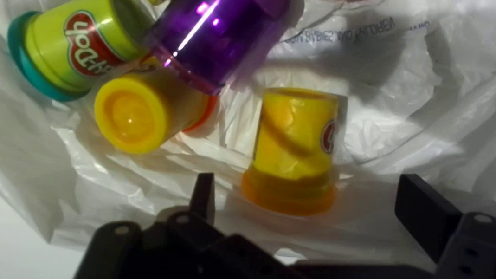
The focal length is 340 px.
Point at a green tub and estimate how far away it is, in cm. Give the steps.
Pixel: (69, 45)
Edges: (23, 74), (132, 0)
Size in the image = sqrt((132 - 23)^2 + (74 - 0)^2) = 132 px
Real size ≈ 6.4 cm
Distance = focal length * real size / size in the image = 340 * 6.4 / 132 = 16.5 cm
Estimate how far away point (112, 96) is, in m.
0.154
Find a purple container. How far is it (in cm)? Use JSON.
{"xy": [227, 30], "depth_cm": 14.3}
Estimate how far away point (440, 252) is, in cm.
12.8
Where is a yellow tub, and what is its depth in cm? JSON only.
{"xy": [294, 132], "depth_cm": 15.7}
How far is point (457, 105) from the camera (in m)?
0.157
